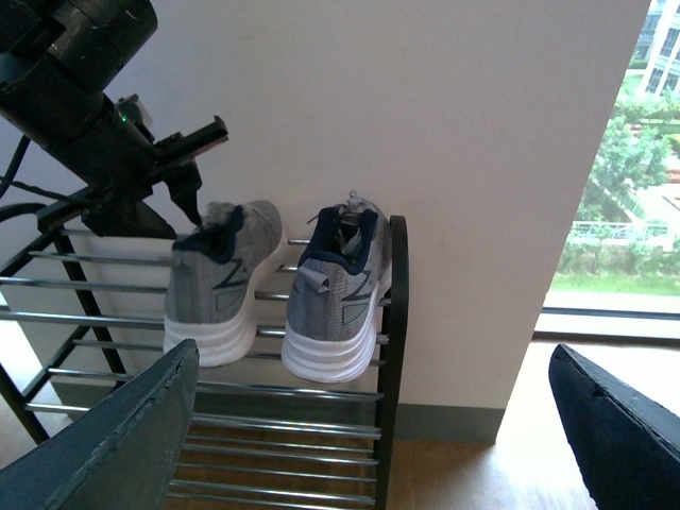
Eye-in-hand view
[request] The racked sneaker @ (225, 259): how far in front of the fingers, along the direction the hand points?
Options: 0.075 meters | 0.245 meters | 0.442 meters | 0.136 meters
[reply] 0.245 meters
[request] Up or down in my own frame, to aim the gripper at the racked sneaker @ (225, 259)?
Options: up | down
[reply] down
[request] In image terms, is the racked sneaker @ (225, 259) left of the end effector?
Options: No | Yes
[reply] Yes
